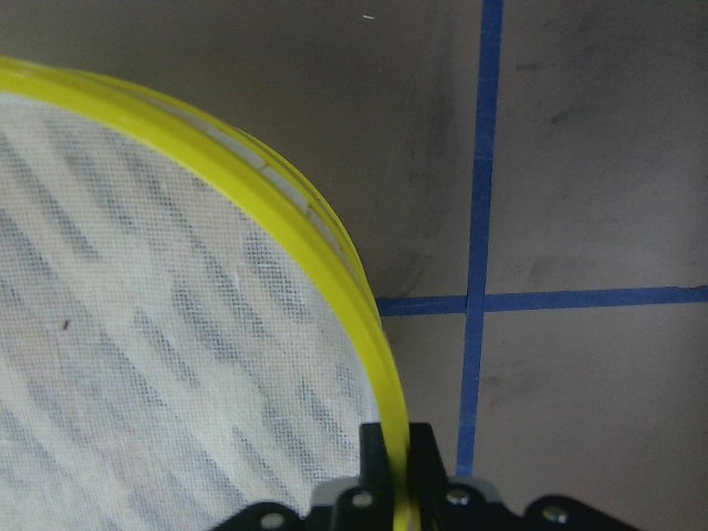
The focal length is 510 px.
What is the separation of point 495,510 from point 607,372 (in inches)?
8.55

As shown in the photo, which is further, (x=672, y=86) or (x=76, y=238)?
(x=672, y=86)

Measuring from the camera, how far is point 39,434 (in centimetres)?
17.1

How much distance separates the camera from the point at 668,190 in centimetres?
26.9

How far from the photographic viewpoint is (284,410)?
0.170m

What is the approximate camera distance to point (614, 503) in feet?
1.055

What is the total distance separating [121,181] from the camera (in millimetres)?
147

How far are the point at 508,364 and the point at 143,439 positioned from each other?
19.3cm

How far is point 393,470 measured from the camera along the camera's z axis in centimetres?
13.8

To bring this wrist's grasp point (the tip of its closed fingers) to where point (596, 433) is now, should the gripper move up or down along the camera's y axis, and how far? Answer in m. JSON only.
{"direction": "down", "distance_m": 0.042}

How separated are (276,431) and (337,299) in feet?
0.236

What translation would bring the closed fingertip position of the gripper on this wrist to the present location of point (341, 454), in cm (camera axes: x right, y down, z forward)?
(-1.7, 0.4, 1.2)

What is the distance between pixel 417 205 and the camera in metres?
0.256

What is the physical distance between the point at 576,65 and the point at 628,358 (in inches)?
6.52

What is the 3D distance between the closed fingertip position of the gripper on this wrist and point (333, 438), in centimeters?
2.3

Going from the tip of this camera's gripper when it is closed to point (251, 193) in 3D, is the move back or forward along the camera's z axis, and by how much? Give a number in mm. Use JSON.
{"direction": "back", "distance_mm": 45}

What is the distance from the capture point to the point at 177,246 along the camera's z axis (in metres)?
0.155

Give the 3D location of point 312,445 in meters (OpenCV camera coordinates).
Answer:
(-0.016, 0.062, 0.172)

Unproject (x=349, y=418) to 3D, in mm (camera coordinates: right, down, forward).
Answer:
(-4, 51, 167)

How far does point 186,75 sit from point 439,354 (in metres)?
0.188

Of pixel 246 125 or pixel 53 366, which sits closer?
pixel 53 366

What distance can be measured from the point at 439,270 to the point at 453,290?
0.53 inches

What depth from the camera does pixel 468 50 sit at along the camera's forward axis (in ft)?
0.785

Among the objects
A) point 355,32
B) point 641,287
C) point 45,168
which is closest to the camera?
point 45,168

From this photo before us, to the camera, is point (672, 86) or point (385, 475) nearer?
point (385, 475)

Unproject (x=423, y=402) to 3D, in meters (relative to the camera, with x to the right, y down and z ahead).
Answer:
(0.035, 0.079, 0.287)

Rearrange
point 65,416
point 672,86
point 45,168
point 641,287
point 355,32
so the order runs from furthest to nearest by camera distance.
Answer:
1. point 641,287
2. point 672,86
3. point 355,32
4. point 65,416
5. point 45,168
